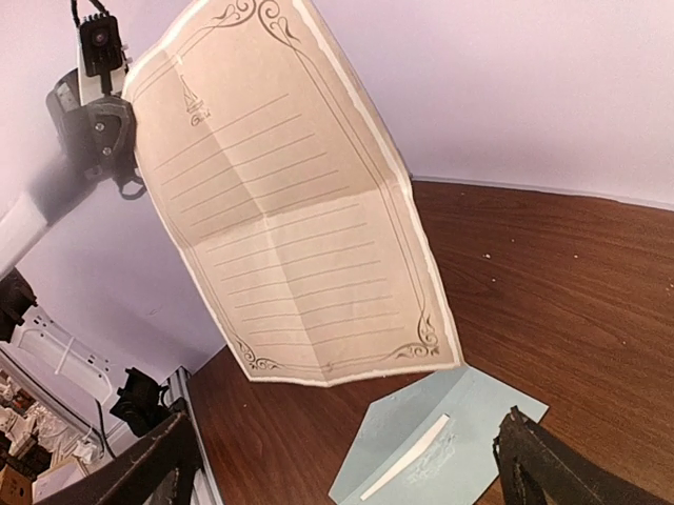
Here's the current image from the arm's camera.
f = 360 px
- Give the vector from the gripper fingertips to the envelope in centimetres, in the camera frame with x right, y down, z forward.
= (10.7, 14.8, 22.6)
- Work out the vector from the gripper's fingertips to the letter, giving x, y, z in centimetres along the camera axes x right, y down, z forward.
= (-3.4, -8.3, 10.9)
